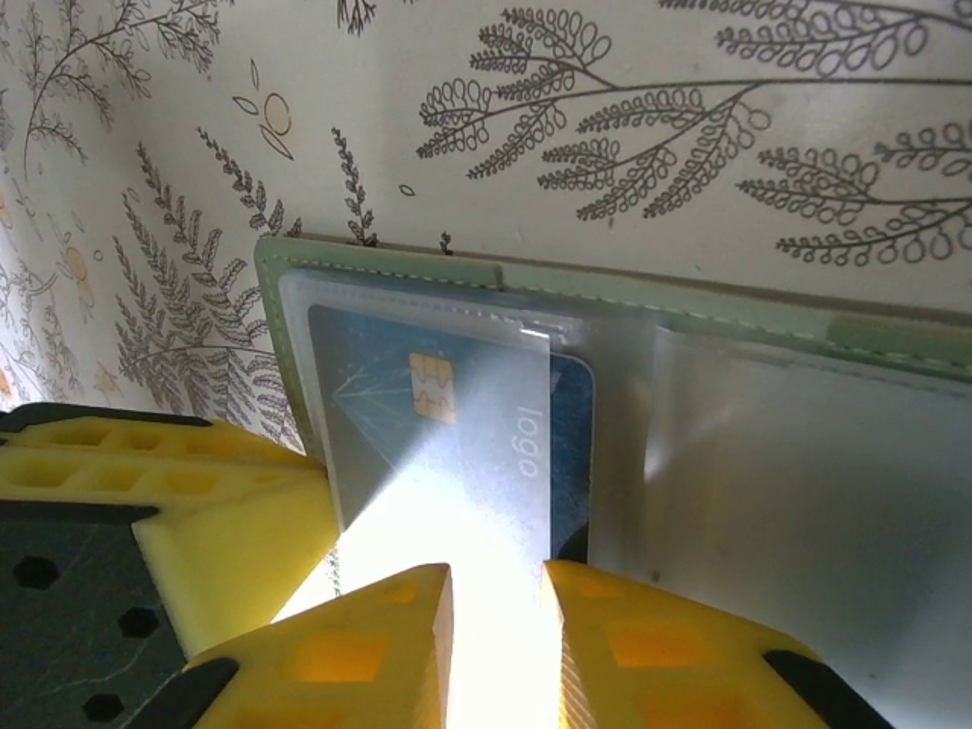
[request] To point the jaws dead-on at the blue credit card near (501, 413), how much should they move horizontally and vertically in the gripper frame?
[reply] That's 0.1 cm right and 2.7 cm up.
[request] How far in the gripper's pointing direction does the blue credit card near (501, 413) lie beyond the fingertips?
[reply] 0.9 cm or so.
